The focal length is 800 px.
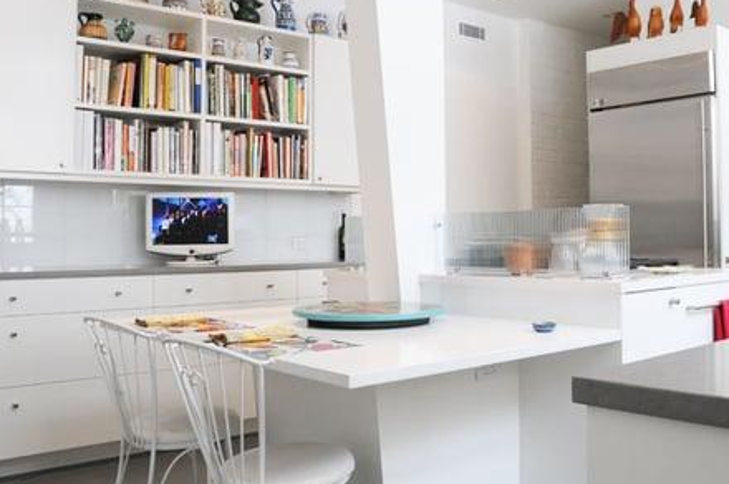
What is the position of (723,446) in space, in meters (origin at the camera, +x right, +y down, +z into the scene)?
(0.38, 0.21, 0.83)

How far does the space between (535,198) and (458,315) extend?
373 cm

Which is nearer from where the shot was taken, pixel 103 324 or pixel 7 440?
pixel 103 324

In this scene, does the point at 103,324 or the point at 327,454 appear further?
the point at 103,324

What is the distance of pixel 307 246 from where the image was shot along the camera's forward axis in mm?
5032

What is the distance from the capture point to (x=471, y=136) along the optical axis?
5905 millimetres

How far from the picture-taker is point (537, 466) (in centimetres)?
243

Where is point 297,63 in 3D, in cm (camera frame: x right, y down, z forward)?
(-40, -105, 471)

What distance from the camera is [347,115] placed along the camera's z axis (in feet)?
15.9

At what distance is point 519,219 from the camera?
260 centimetres

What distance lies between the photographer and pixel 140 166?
4134 mm

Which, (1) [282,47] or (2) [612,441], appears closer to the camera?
(2) [612,441]

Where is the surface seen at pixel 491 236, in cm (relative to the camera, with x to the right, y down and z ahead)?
(43, -2, 269)

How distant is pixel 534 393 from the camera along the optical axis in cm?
244

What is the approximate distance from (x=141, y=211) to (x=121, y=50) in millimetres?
859

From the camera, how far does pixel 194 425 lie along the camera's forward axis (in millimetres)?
1978

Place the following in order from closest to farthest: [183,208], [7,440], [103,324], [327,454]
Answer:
[327,454]
[103,324]
[7,440]
[183,208]

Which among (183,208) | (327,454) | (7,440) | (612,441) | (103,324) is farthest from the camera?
(183,208)

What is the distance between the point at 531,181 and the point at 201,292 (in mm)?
3030

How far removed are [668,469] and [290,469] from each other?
49.0 inches

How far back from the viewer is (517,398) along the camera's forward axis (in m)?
2.48

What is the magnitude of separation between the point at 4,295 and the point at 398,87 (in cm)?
201

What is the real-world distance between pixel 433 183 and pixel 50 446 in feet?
6.99
